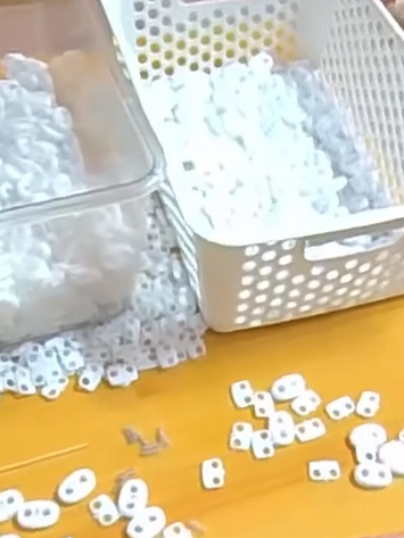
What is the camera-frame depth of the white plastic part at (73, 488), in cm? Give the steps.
Edge pixels: (58, 500), (95, 474)
Physical size parallel to the image plane ≈ 2.6 cm
Apparent size = √((95 - 58)² + (500 - 474)²) = 45 px
Focal length ≈ 780 px
Depth = focal length · physical size / apparent size = 780 · 2.6 / 45 = 45.1 cm
